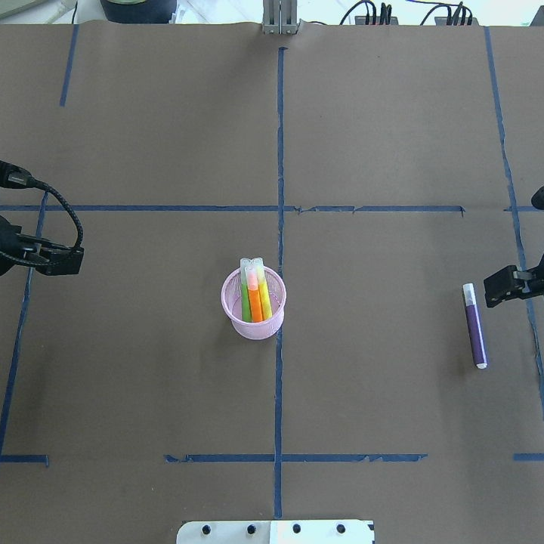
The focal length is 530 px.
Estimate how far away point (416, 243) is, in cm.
87.9
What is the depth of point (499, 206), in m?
0.901
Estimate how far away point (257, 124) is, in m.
0.957
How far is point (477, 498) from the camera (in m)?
0.737
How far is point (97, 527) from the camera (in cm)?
71.9
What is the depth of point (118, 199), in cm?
90.0
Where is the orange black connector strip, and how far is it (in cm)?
(375, 19), 112.5 cm
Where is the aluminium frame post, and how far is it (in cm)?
(278, 17), 99.4 cm
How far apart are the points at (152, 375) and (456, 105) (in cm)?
71.6
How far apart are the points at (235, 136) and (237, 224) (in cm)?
17.4
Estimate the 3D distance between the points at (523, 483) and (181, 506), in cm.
48.2
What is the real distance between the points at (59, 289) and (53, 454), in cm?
25.0
